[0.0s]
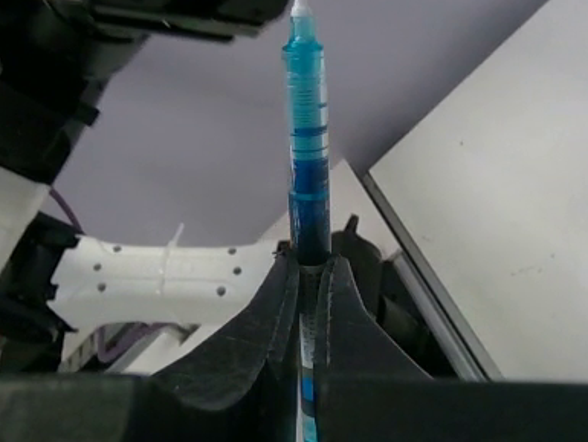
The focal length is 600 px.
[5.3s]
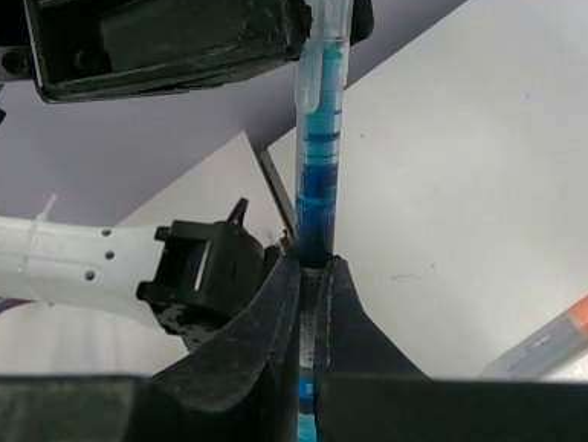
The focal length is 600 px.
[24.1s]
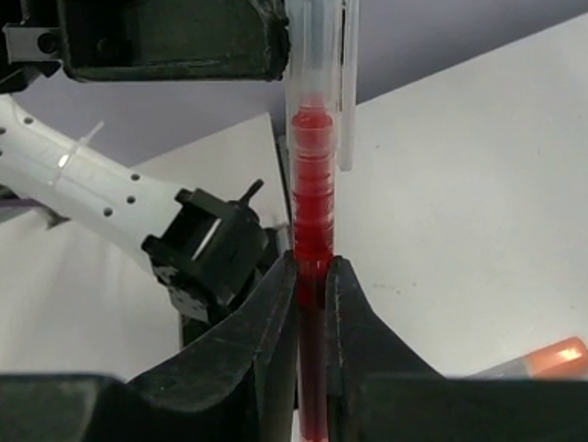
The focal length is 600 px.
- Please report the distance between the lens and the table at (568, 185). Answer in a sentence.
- It's about 52 cm away.
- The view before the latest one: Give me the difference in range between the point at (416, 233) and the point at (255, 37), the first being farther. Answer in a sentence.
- My estimate is 39 cm.
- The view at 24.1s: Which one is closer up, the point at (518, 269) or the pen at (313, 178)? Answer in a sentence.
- That would be the pen at (313, 178).
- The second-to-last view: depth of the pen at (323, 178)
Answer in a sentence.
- Its depth is about 13 cm.
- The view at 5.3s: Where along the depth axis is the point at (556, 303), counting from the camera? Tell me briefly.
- 41 cm.
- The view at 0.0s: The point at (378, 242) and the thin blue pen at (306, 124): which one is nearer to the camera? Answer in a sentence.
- The closer one is the thin blue pen at (306, 124).
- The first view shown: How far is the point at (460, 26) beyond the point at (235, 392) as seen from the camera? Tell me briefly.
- by 61 cm
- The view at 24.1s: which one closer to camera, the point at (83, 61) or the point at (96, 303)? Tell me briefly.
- The point at (83, 61), it seems.
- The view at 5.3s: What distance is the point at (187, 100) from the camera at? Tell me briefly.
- Close to 68 cm.
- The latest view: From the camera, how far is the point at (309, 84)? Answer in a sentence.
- The point at (309, 84) sits about 12 cm away.
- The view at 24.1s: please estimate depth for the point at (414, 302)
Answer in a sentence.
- It's about 52 cm away.
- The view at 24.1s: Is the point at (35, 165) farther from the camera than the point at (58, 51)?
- yes
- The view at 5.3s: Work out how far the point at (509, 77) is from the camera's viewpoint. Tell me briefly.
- Somewhere near 55 cm.
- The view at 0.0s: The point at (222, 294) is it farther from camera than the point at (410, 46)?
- no
